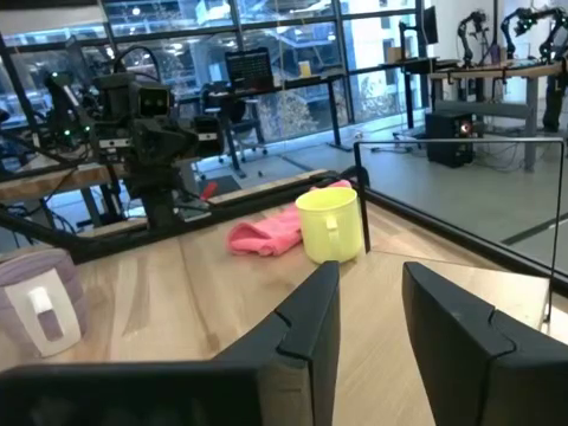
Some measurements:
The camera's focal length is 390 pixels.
Keeping the gripper fixed, to line up with it the handle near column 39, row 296 would have to be pushed in this view to the right.
To place the yellow mug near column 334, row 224 at the handle, the robot would have to move it horizontally to the left in the image.
In image terms, the vertical direction the handle must move to reach the yellow mug is up.
